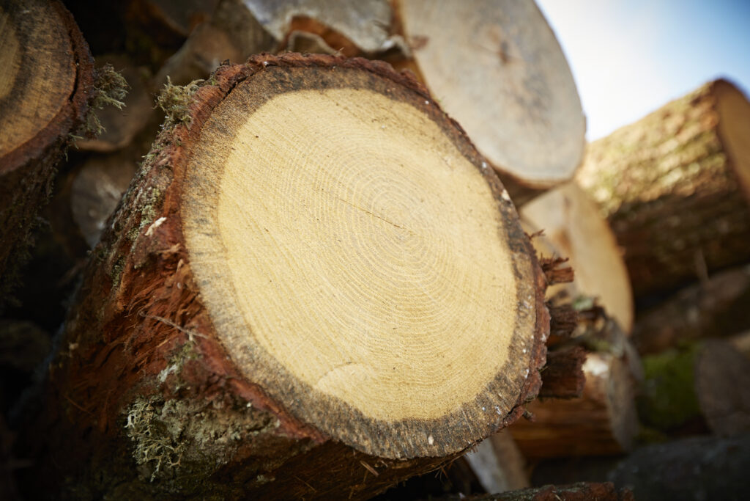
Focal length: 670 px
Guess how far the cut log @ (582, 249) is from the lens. 23.1 inches
